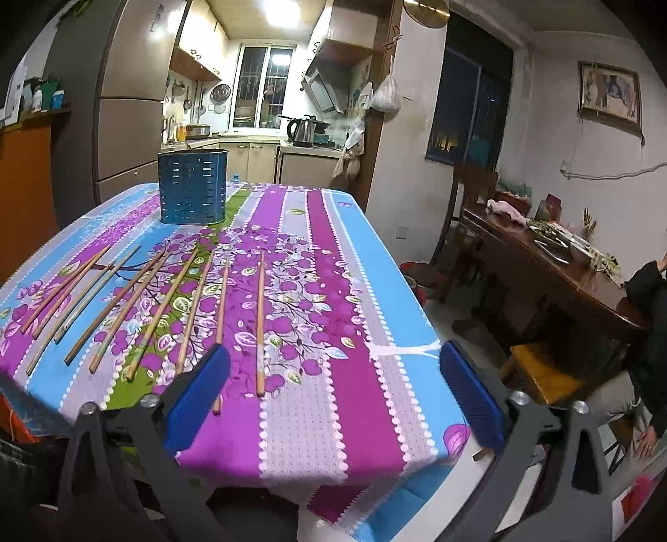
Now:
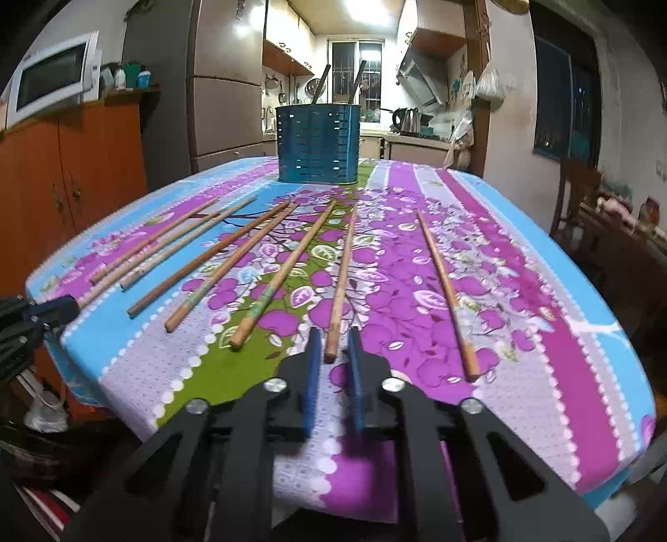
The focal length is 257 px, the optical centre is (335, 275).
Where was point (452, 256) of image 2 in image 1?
[275, 298]
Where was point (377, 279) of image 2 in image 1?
[212, 326]
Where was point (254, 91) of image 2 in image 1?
[157, 106]
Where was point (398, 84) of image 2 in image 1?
[302, 89]
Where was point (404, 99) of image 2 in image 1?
[306, 104]
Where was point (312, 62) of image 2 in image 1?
[221, 67]
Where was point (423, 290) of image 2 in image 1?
[242, 332]
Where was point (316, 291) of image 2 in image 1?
[172, 337]
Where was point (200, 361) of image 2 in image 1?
[113, 390]
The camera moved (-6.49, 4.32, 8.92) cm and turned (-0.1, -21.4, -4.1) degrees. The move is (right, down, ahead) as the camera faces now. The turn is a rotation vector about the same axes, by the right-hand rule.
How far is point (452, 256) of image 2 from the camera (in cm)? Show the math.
Same point in image 1: (275, 298)
Lens distortion: too large to triangulate
Estimated depth ≈ 21.6 cm
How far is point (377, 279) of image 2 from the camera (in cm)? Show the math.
Same point in image 1: (212, 326)
Lens distortion: too large to triangulate
Estimated depth ≈ 18.4 cm
